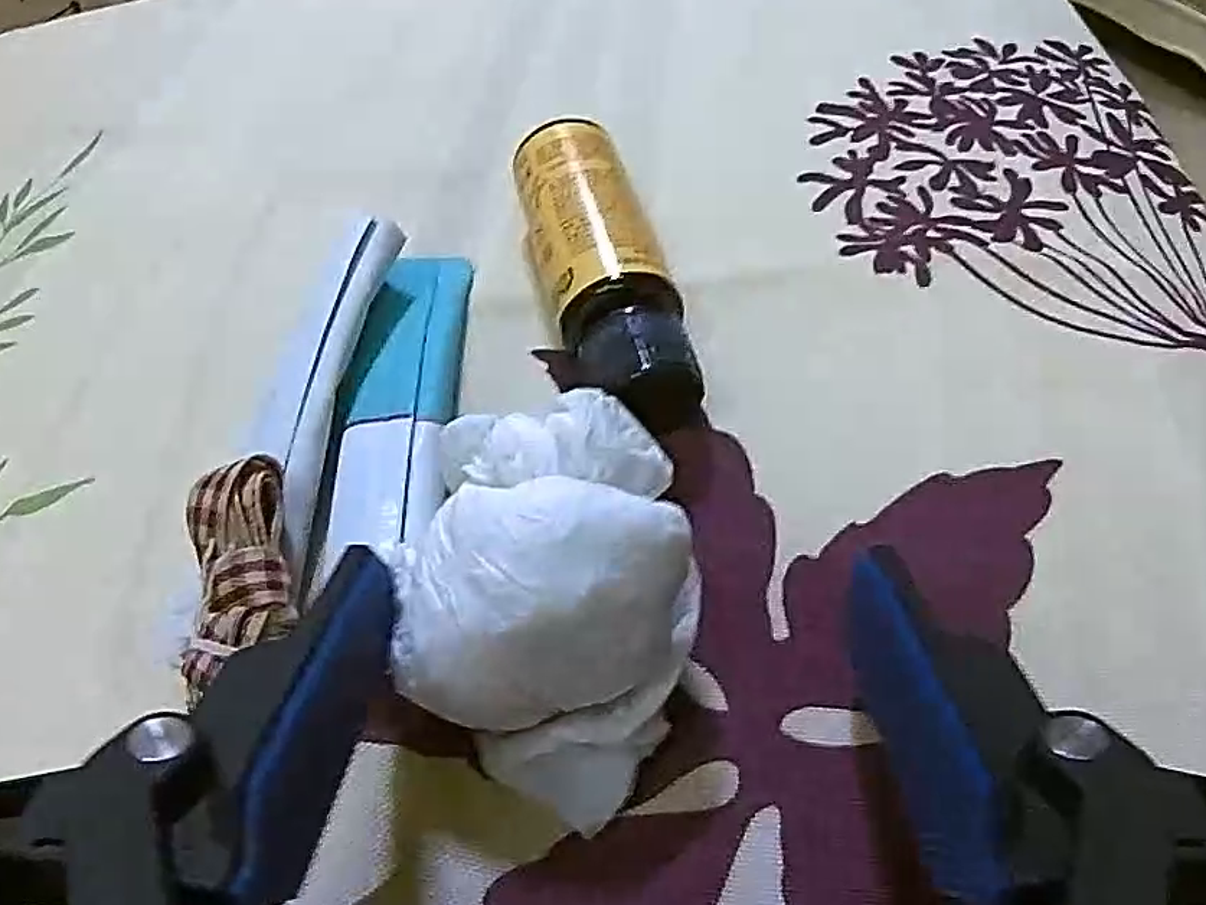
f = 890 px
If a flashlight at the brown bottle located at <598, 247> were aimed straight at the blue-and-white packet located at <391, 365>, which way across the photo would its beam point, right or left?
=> Left.
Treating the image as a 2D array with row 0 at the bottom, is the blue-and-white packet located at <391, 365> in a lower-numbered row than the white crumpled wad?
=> No.
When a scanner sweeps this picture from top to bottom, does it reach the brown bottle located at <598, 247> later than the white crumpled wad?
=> No.
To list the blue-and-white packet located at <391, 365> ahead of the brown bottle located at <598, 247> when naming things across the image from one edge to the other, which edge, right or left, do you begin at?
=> Left.
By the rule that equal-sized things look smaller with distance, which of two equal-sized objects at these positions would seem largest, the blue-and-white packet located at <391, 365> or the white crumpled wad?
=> The white crumpled wad.
